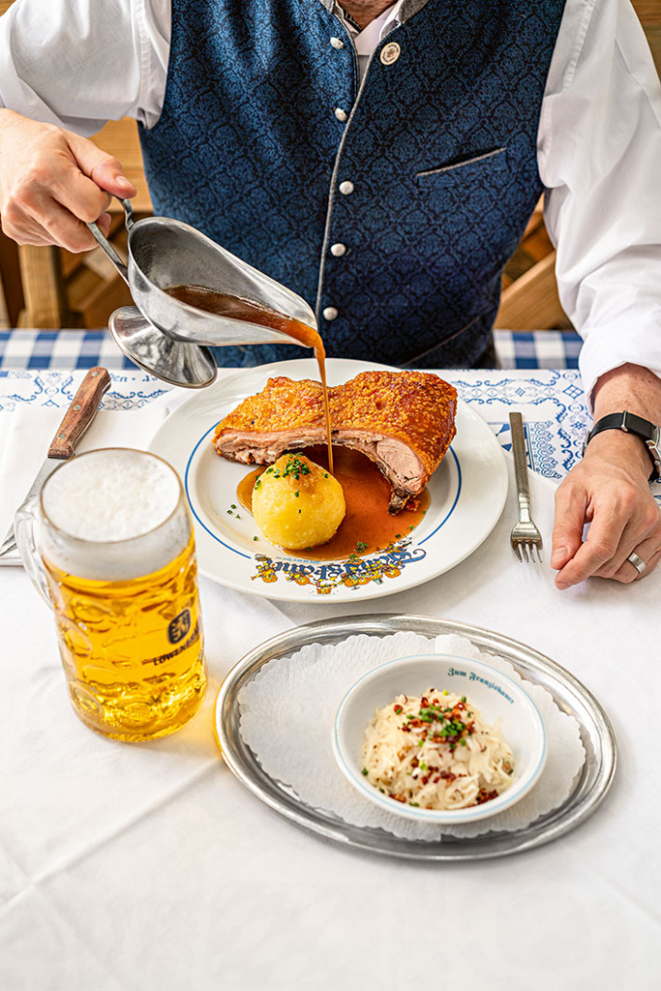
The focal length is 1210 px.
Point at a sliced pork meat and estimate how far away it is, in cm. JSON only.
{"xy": [356, 423], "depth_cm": 106.0}
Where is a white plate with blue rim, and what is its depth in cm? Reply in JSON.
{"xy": [325, 581], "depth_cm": 92.1}
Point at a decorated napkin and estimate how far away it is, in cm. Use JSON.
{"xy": [310, 723], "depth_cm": 81.2}
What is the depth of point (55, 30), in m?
1.17
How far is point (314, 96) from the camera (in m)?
1.19
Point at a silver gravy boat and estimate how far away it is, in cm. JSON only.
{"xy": [180, 322], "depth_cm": 86.8}
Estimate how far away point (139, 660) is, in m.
0.76
